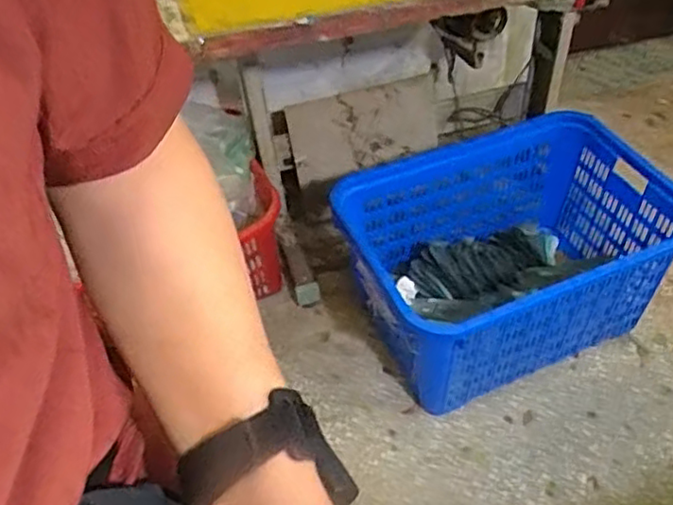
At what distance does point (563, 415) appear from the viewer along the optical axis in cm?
128.4

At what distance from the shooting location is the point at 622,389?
1315 mm

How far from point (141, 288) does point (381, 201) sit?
1.136 m

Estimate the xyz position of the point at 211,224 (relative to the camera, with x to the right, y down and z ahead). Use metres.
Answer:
(-0.066, -0.015, 0.348)

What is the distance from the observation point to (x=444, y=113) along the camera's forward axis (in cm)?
165.1

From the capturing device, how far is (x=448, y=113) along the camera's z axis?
1.641 m

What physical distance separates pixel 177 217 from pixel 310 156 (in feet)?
4.308

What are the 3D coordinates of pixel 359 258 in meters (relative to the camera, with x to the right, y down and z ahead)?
(0.043, 0.011, 1.205)

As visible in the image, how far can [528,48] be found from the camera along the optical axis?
6.210 ft

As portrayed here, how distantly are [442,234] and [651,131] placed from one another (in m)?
0.820

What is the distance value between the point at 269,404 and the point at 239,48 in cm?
90.0

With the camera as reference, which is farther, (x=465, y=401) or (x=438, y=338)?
(x=465, y=401)

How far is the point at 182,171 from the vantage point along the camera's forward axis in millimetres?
352

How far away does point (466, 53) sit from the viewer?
1562mm

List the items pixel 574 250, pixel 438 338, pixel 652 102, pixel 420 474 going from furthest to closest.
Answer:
pixel 652 102
pixel 574 250
pixel 420 474
pixel 438 338

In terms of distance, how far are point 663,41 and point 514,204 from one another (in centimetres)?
84.4

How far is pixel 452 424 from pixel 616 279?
0.428 meters

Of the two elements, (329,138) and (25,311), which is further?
(329,138)

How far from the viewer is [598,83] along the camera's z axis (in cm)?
207.1

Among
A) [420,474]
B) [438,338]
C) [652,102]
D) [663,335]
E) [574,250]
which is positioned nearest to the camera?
[438,338]

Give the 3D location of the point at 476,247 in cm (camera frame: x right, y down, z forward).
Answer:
(32.4, -1.2, 148.9)

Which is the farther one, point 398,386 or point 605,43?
point 605,43

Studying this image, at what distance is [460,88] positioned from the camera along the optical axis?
1.853 m
